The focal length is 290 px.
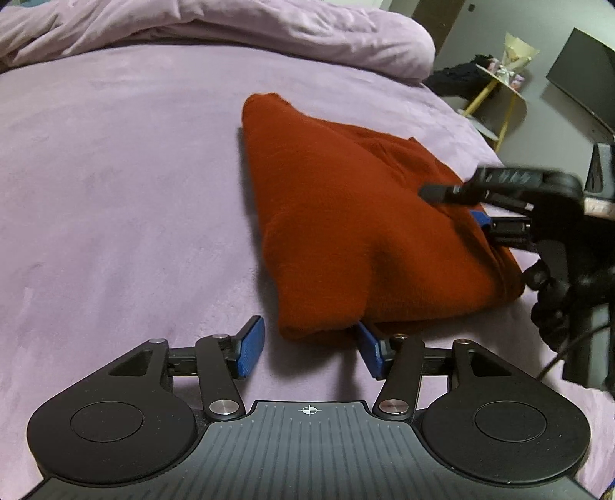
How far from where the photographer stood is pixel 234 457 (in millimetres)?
45

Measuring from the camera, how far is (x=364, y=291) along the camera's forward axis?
134 millimetres

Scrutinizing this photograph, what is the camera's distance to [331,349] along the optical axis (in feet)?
0.54

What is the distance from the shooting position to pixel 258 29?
0.52 m

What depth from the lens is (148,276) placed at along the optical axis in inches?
6.25

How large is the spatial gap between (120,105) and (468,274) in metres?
0.42

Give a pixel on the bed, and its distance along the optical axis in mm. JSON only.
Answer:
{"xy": [115, 192], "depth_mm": 191}

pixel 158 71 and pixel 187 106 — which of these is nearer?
pixel 187 106

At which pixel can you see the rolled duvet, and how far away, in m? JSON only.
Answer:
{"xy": [230, 34], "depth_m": 0.524}

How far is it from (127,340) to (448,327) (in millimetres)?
209

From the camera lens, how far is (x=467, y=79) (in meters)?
1.58

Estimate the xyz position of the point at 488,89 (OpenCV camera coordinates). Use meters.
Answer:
(1.219, -1.132, 1.420)

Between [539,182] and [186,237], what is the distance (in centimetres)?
24.5

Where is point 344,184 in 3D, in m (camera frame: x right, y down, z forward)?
(0.020, -0.040, 0.158)

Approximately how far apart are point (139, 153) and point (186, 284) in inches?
6.18

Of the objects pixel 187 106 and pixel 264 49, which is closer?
pixel 187 106

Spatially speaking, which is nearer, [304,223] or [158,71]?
[304,223]

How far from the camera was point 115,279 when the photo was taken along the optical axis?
14.9 centimetres

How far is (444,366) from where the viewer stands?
0.09 metres

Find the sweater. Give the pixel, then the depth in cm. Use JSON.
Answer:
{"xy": [346, 215], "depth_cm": 14.6}
